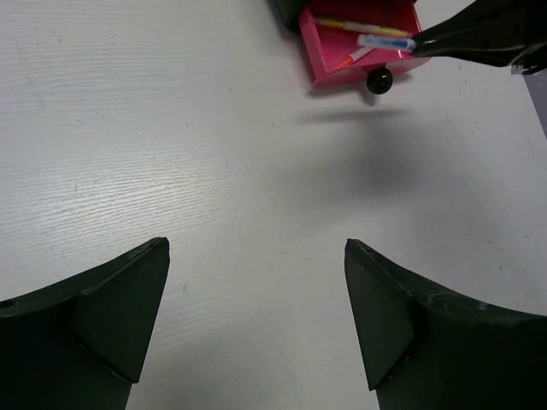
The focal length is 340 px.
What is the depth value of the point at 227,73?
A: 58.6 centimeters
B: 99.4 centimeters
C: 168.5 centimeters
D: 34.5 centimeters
D

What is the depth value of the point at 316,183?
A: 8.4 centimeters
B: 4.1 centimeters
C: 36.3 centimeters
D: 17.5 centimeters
C

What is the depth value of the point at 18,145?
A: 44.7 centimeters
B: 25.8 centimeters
B

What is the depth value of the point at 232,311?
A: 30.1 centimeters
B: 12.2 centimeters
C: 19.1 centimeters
A

